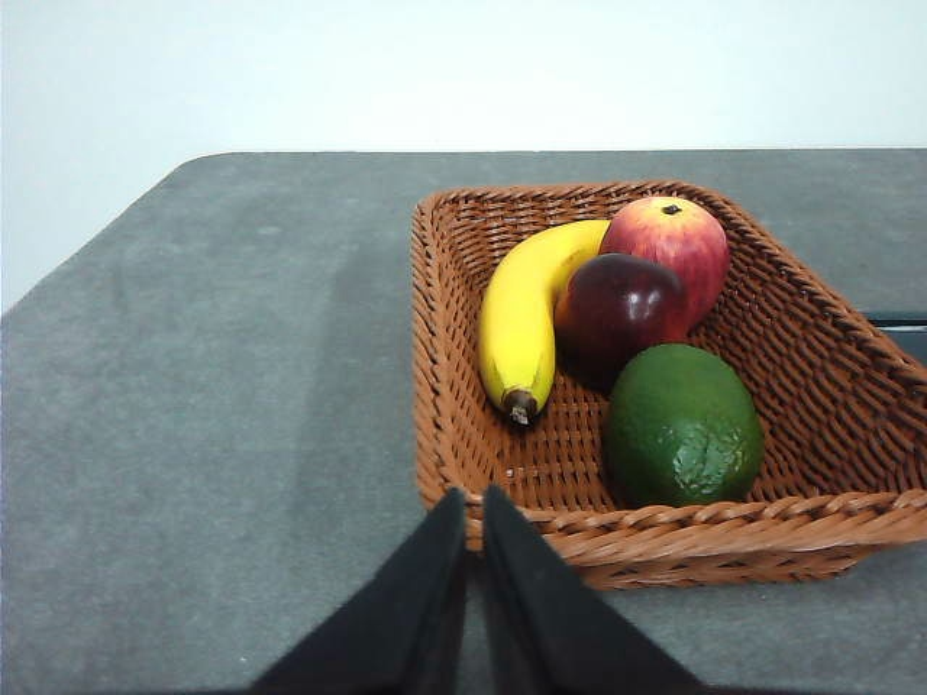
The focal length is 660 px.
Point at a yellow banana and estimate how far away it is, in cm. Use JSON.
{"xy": [525, 312], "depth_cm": 31.6}
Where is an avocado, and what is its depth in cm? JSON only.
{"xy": [682, 426], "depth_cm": 23.4}
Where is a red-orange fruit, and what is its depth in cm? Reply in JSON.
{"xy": [669, 246], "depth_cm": 33.4}
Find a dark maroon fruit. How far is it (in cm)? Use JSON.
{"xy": [620, 304], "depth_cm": 30.0}
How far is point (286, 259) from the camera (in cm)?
48.2
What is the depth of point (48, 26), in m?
0.62
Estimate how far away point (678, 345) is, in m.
0.27
